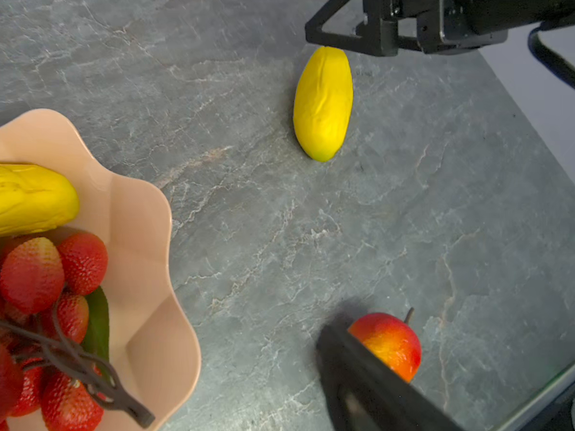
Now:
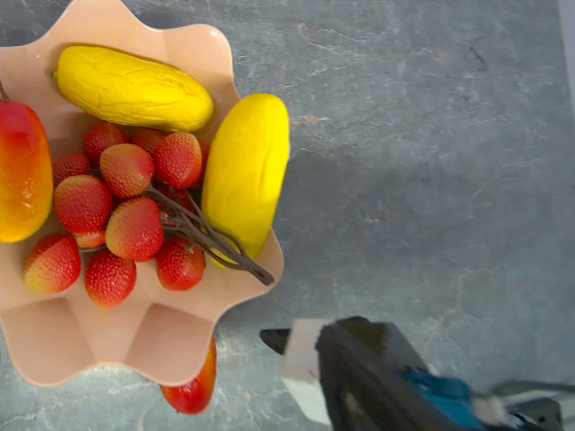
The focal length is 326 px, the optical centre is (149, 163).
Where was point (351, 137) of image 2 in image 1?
[264, 155]
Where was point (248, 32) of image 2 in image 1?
[117, 94]
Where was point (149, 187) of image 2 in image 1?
out of view
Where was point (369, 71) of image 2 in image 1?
[259, 85]
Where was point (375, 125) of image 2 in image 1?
[285, 134]
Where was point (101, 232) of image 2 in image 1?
out of view
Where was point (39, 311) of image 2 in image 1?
out of view
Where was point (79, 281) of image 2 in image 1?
out of view
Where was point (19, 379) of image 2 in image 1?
out of view
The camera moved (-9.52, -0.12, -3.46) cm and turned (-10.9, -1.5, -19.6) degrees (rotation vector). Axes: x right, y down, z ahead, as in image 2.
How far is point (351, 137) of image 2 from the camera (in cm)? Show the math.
Match in image 1: (264, 155)
Lens distortion: small
Corrected for the turn = (264, 155) rotated by (10.9, 1.5, 19.6) degrees = (281, 135)
Parallax in x = 281 - 351 = -70 px
Pixels from centre = 281 - 149 = 132 px
Depth = (focal length * move right - pixels from centre * move ahead) / parallax = (326 * (-9.52) - 132 * (-3.46)) / (-70) = (-3103.52 - (-456.72)) / (-70) = -2646.8 / (-70) = 37.8 cm
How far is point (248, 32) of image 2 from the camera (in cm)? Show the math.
Match in image 1: (117, 94)
Lens distortion: small, but non-square pixels can throw off triangulation
Depth ≈ 34.7 cm
